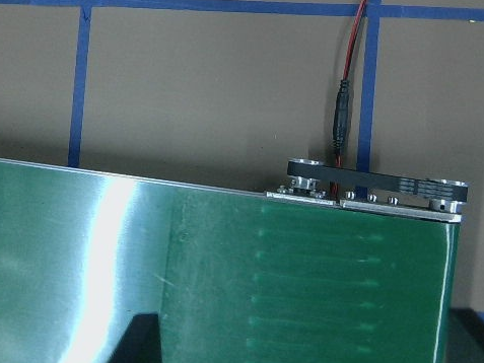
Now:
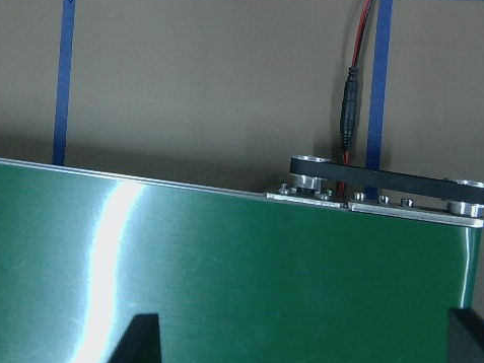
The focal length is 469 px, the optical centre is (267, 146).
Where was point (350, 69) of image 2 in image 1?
[342, 81]
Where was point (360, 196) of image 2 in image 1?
[351, 194]
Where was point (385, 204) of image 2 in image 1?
[373, 201]
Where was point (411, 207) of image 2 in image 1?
[396, 204]
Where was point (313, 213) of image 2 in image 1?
[308, 210]
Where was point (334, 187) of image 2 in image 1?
[327, 187]
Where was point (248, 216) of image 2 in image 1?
[249, 213]
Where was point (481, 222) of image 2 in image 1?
[459, 217]
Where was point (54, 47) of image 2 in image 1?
[70, 61]
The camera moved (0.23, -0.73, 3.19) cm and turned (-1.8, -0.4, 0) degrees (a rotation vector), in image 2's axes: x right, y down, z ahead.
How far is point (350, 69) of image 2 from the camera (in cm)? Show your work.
Same point in image 1: (342, 81)
Lens distortion: small
With the camera's turn undone = (342, 81) rotated by (1.8, 0.4, 0) degrees = (346, 66)
Parallax in x = 346 - 350 = -4 px, too small to triangulate
Estimated depth ~ 33.8 cm
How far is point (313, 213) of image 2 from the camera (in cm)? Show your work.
Same point in image 1: (308, 210)
Lens distortion: small
With the camera's turn undone = (308, 210) rotated by (1.8, 0.4, 0) degrees = (311, 195)
Parallax in y = 195 - 213 = -18 px
Pixels from centre = 195 - 146 = 49 px
Depth = (focal length * move down - pixels from centre * move ahead) / parallax = (469 * (-0.73) - 49 * 3.19) / (-18) = (-342.37 - 156.31) / (-18) = -498.68 / (-18) = 27.7 cm
